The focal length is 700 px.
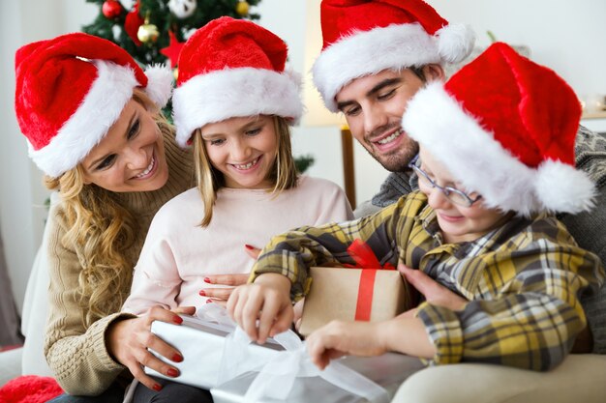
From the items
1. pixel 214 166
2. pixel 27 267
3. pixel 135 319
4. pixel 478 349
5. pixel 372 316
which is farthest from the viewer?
pixel 27 267

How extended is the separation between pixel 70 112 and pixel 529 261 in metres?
1.12

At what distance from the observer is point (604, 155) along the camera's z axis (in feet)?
4.62

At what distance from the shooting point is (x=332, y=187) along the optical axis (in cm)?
173

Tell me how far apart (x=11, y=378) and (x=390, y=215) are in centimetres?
132

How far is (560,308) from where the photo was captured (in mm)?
960

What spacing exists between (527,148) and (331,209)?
0.68m

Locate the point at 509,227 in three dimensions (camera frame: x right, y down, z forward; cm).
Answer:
(34, 4, 116)

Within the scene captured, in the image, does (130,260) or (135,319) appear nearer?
(135,319)

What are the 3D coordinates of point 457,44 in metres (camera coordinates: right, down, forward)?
(0.37, -0.38, 1.68)

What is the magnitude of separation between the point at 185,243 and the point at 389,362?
0.73 m

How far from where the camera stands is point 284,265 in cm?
122

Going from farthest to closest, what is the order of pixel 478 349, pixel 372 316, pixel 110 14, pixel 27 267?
pixel 27 267, pixel 110 14, pixel 372 316, pixel 478 349

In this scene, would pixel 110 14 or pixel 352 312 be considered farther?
pixel 110 14

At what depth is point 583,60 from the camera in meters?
3.27

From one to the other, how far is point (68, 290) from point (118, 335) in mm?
348

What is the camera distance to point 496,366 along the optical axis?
3.21 ft

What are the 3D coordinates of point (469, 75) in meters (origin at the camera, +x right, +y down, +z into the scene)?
(0.28, -0.21, 1.15)

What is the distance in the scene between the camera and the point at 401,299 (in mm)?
1183

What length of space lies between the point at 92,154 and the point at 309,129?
2433 mm

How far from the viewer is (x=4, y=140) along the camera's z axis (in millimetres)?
3883

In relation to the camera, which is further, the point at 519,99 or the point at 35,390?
the point at 35,390

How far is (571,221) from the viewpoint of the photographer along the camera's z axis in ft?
4.44
